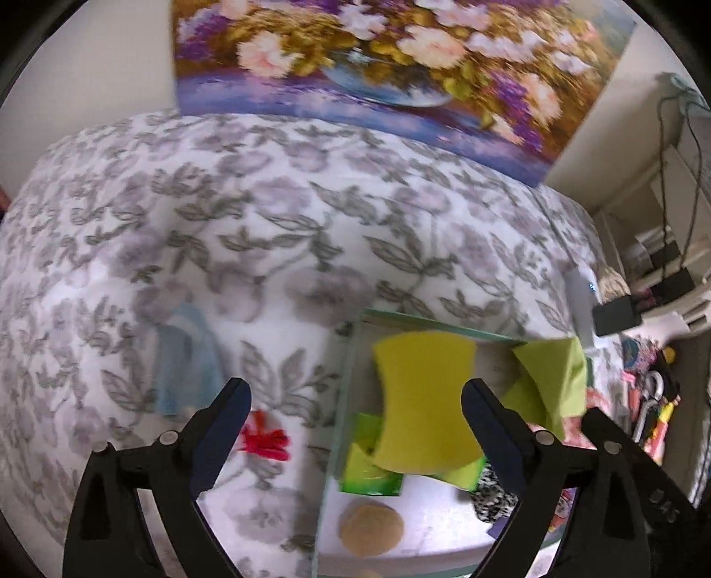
| the spot at pixel (x=448, y=313) camera distance | 25 centimeters |
| the yellow sponge at (x=424, y=398) depth value | 17 centimeters |
| the spot at pixel (x=169, y=175) distance from lens | 25 centimeters |
| the light blue face mask at (x=186, y=360) z-depth | 15 centimeters |
| the spot at pixel (x=483, y=236) distance from lens | 29 centimeters |
